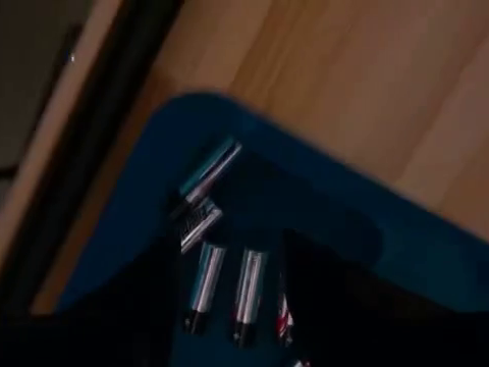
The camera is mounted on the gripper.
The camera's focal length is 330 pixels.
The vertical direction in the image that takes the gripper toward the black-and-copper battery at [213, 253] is down.
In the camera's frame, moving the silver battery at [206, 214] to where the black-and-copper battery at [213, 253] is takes 0.3 centimetres right, 1.9 centimetres down and 0.1 centimetres back.
